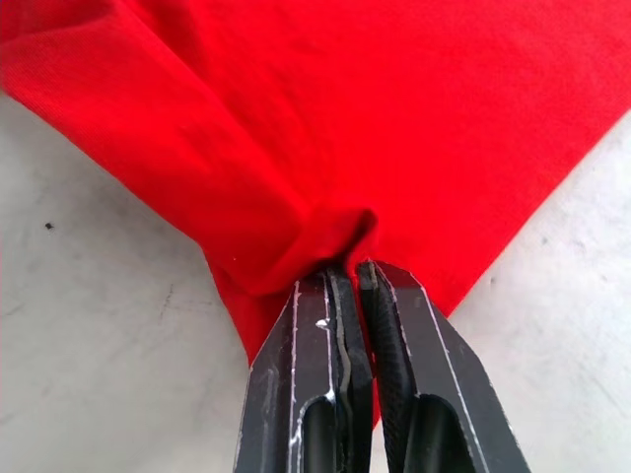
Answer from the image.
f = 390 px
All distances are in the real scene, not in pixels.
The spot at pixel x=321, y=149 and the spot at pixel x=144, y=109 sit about 4.7 cm from each other.
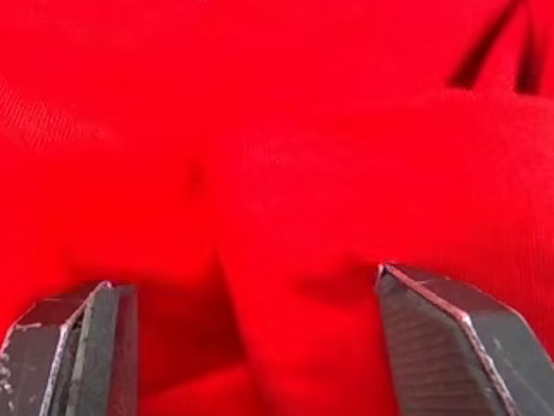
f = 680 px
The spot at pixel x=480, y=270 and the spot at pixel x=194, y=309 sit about 4.1 cm from each other.
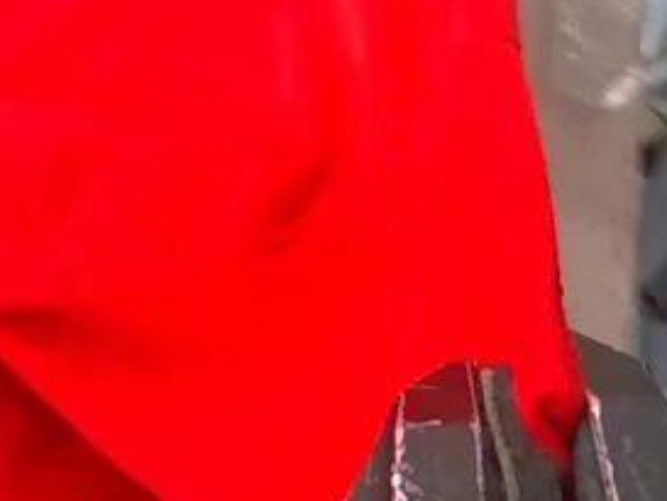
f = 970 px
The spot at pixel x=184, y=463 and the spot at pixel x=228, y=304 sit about 2.3 cm from each other.
